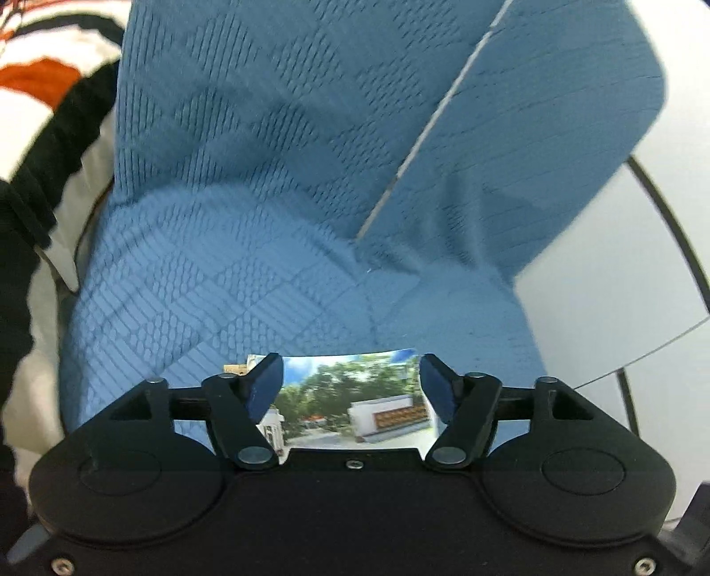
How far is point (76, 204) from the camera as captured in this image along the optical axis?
11.25 inches

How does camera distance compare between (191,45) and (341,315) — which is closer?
(191,45)

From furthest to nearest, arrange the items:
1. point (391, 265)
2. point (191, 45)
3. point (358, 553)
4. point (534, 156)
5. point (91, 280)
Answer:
point (391, 265) → point (534, 156) → point (91, 280) → point (191, 45) → point (358, 553)

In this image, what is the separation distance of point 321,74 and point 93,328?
1.182 feet

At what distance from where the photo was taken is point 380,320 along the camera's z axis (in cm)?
45.5

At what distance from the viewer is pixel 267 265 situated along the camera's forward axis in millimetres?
420

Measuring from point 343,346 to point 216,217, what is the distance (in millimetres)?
239

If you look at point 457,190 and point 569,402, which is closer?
point 569,402

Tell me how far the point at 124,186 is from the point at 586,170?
65.7 centimetres

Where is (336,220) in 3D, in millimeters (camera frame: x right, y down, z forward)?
(-26, -98, 470)

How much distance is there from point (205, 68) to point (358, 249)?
328 millimetres

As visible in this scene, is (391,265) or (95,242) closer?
(95,242)

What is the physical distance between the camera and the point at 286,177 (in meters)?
0.40

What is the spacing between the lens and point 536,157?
0.37 metres

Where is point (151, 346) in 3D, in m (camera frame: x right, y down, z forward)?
(-0.214, 0.061, 0.303)

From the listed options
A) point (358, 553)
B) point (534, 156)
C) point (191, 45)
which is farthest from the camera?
point (534, 156)

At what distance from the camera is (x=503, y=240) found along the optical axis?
51.7cm

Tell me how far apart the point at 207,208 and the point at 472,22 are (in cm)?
39.6

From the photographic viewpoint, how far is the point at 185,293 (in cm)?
35.0

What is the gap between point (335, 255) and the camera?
0.47 m

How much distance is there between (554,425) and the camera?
0.211 ft

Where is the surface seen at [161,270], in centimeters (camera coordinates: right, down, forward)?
(-22.9, -2.3, 34.8)

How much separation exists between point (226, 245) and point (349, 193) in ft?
0.57
